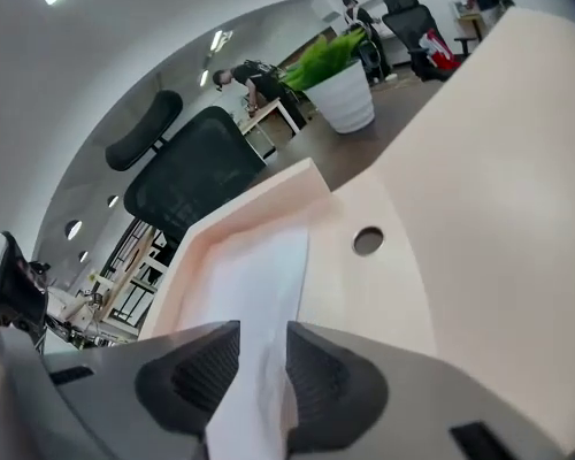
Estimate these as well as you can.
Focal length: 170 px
Judging by eye, the spot at pixel <224, 143> is 58.5 centimetres from the camera.
Depth-wise, of the spot at pixel <380, 143> and the spot at pixel <208, 191>, the nearer is the spot at pixel <380, 143>.
Looking through the camera, the spot at pixel <186, 154> is about 54.1 centimetres away.
